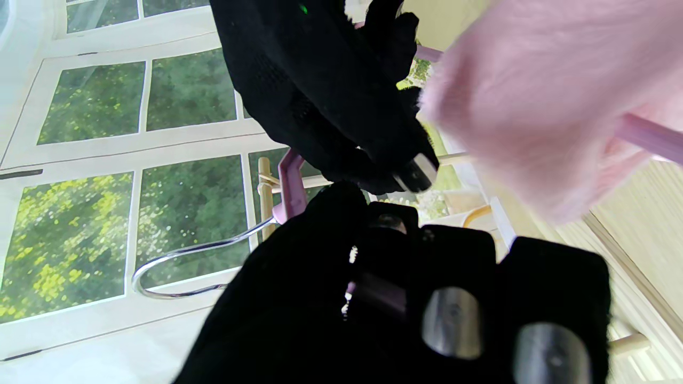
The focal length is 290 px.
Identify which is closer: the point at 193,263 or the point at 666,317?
the point at 666,317

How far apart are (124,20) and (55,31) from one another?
14.8 cm

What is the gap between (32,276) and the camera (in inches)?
16.65

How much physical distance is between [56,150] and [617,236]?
2.733 feet

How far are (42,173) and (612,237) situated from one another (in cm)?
82.0

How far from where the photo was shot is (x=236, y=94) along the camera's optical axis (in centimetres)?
62.4

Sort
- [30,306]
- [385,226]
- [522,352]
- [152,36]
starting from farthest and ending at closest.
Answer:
[152,36]
[30,306]
[385,226]
[522,352]

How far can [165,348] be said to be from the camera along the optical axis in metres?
0.406

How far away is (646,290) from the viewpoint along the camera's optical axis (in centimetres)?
25.7

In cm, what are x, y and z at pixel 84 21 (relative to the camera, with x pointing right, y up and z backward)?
(-63.4, 41.2, -68.3)

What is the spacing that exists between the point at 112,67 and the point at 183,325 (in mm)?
583

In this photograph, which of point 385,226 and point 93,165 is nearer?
point 385,226

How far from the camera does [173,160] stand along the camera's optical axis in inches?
21.25

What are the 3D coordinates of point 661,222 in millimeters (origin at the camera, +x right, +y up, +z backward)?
(257, -24, -234)

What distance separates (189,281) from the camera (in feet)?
1.459

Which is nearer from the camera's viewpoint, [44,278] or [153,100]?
[44,278]

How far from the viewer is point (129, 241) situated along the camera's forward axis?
0.462 m

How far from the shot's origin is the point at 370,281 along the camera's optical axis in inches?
3.87

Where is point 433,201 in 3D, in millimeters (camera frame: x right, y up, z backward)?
(167, -15, -575)

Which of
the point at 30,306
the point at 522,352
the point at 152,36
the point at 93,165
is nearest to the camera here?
the point at 522,352

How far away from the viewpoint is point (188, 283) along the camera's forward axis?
1.456 feet

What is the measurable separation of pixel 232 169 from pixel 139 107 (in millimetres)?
252

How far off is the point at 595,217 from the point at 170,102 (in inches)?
28.45
